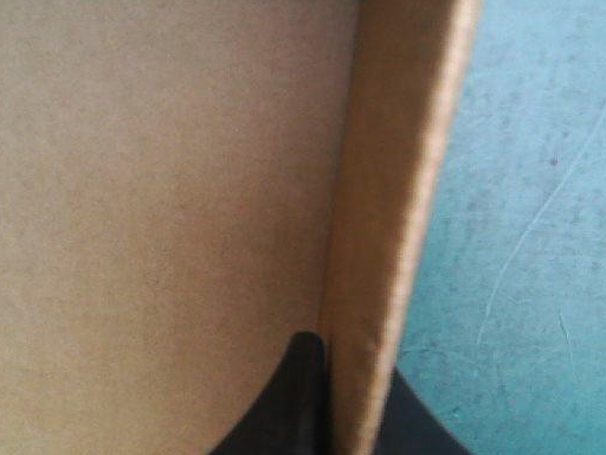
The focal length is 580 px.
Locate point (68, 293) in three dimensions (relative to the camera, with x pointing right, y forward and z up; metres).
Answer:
(-0.077, 0.198, -0.022)

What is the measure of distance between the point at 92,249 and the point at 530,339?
0.497 feet

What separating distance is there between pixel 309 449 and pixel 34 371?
0.516ft

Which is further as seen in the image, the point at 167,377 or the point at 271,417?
the point at 167,377

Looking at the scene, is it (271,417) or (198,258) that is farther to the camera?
(198,258)

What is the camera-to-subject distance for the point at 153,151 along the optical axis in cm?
18.7

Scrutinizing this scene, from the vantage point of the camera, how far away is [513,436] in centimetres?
20.8

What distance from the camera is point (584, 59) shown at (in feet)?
0.625

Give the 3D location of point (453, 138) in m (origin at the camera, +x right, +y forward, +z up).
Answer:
(0.051, 0.197, 0.030)

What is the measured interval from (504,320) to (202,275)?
0.105 m

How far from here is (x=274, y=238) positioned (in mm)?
190

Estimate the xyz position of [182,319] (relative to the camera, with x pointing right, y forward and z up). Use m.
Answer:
(-0.040, 0.197, -0.030)

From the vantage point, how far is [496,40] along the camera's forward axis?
19.2 cm

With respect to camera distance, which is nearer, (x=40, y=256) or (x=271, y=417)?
(x=271, y=417)

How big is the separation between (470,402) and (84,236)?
5.66 inches

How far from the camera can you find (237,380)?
19.9 centimetres

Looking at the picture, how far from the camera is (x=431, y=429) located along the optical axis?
0.273ft

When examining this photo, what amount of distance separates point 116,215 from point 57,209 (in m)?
0.019

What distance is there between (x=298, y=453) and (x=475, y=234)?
0.140 metres

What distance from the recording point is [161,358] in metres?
0.200

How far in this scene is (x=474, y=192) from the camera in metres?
0.198
